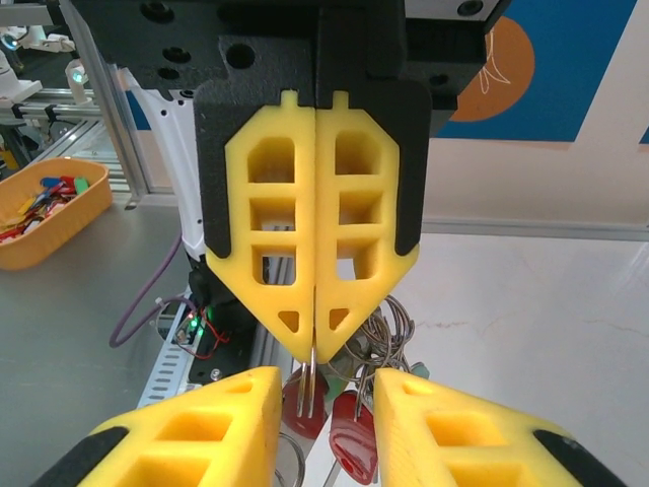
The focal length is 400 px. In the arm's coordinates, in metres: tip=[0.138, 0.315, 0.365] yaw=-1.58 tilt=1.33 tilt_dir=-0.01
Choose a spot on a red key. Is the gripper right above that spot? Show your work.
Red key: at (307, 426)
Going straight down, the gripper lands at: (325, 425)
Offset right in the picture ≈ -0.005 m
Offset up in the picture ≈ 0.000 m
Picture right, in the arm's axes = (cos(yaw), sin(yaw)) = (cos(-1.58), sin(-1.58)) = (-0.009, -1.000)
Picture up, in the arm's axes = (-sin(yaw), cos(yaw)) = (1.000, -0.009)
Move = offset right * picture right + offset up * picture up = -0.005 * (-0.009, -1.000) + 0.000 * (1.000, -0.009) = (0.000, 0.005) m
Goal = tip + move = (0.138, 0.315) + (0.000, 0.005) = (0.138, 0.320) m
Length of the move = sqrt(0.000^2 + 0.005^2) = 0.005 m
Lined up (within 0.02 m)? 0.005 < 0.02, so yes
